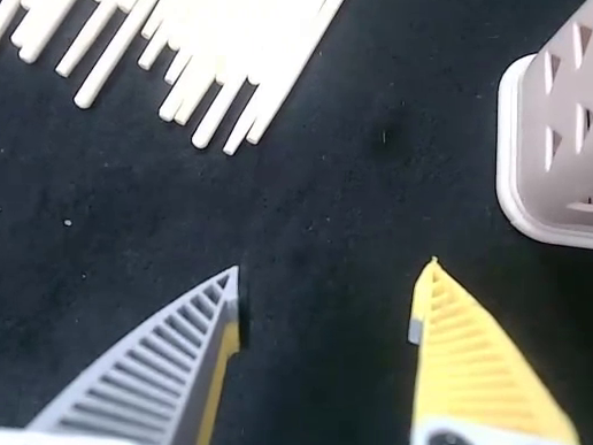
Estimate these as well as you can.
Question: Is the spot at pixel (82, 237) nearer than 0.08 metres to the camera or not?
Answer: no

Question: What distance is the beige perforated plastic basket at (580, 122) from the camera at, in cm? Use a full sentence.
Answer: From the viewpoint of this photo, the beige perforated plastic basket at (580, 122) is 15.0 centimetres away.

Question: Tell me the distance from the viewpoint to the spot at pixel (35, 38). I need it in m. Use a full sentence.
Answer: The spot at pixel (35, 38) appears at a camera distance of 0.184 metres.

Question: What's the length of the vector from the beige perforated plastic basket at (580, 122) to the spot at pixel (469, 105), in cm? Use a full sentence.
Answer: A straight line from the beige perforated plastic basket at (580, 122) to the spot at pixel (469, 105) would be 5.0 centimetres long.

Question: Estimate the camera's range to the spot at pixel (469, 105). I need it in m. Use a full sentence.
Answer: The range from the camera to the spot at pixel (469, 105) is 0.195 metres.

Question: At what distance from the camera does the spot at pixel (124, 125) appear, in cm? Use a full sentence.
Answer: The spot at pixel (124, 125) has a depth from the camera of 18.1 centimetres.

